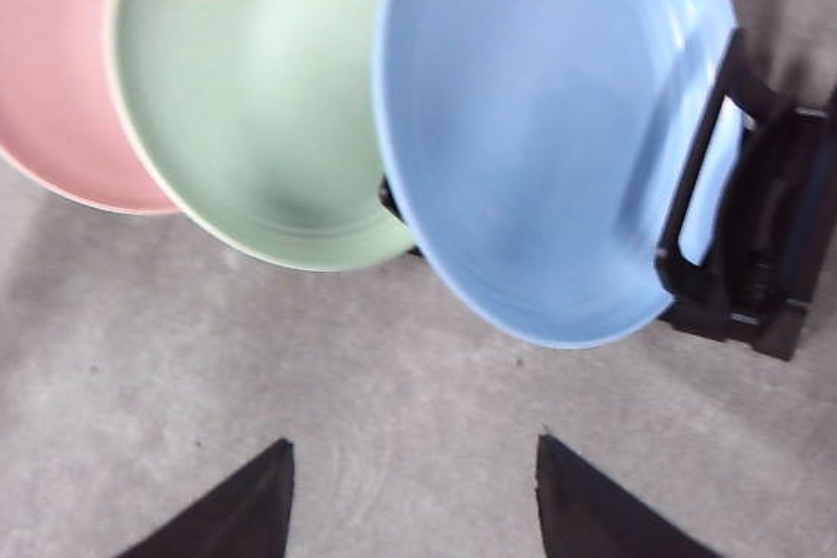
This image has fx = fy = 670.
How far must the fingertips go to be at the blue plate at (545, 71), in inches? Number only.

8.2

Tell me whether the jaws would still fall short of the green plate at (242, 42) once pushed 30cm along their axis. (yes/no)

no

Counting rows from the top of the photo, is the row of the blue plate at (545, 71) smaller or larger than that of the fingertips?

smaller

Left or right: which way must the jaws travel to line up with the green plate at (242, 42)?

left

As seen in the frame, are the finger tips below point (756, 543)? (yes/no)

no

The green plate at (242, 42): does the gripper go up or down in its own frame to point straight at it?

up

